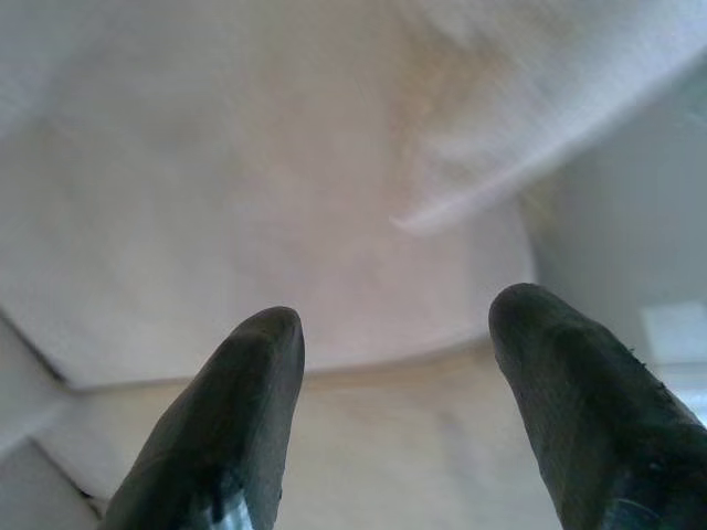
- What distance separates point (x=443, y=256) from the camera? Use centimetres.
- about 24.3 cm
- Would you say point (x=179, y=136) sits under 50 cm away from the camera?
- yes
- Identify the one closer to the camera: point (x=265, y=179) or point (x=462, y=430).
- point (x=265, y=179)
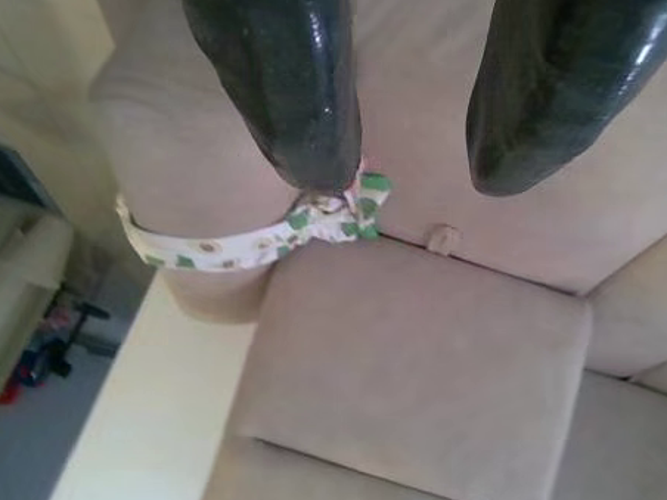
- What distance separates point (x=506, y=487) from the camera? Use centimetres.
- about 100.6 cm
- Would you say point (x=456, y=388) sits under 50 cm away from the camera?
- no
- Identify the one closer to the camera: point (x=329, y=319) or point (x=160, y=208).
- point (x=160, y=208)
